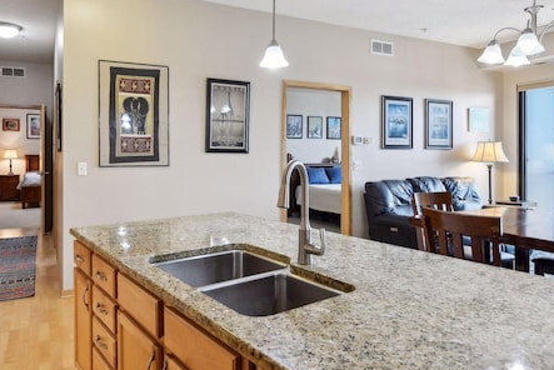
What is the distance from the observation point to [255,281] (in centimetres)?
150

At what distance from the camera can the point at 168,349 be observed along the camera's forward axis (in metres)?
1.26

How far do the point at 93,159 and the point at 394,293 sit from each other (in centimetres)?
317

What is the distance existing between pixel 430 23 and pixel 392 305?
4.84m

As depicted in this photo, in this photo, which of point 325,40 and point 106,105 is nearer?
point 106,105

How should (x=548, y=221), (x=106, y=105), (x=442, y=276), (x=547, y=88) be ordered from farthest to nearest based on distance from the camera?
(x=547, y=88) → (x=106, y=105) → (x=548, y=221) → (x=442, y=276)

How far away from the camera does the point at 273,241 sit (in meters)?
1.88

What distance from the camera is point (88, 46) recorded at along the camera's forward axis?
358 cm

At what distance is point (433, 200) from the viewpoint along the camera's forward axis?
3.41 meters

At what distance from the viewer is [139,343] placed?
1430mm

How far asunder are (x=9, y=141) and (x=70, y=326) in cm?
874

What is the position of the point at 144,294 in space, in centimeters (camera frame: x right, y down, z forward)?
(-44, 36, 140)

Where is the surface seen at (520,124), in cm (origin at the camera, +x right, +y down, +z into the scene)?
(361, -92, 667)

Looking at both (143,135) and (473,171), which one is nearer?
(143,135)

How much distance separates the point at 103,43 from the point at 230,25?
4.40ft

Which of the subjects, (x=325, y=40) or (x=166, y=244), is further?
(x=325, y=40)

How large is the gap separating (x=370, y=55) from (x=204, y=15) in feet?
7.61

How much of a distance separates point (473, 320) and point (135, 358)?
1072mm

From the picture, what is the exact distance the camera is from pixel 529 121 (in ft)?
21.9

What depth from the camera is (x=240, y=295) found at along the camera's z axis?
147cm

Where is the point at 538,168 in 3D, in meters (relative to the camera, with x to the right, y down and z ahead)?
(3.78, -0.26, 6.58)

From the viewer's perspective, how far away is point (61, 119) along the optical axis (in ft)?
12.2

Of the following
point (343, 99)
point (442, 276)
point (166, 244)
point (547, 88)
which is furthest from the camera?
point (547, 88)
